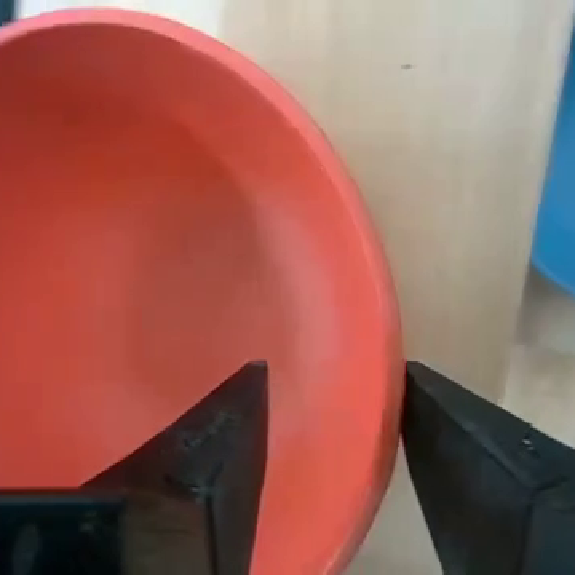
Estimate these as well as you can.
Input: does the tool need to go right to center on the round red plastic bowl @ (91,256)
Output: no
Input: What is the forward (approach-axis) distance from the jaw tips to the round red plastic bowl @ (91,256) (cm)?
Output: 7.1 cm
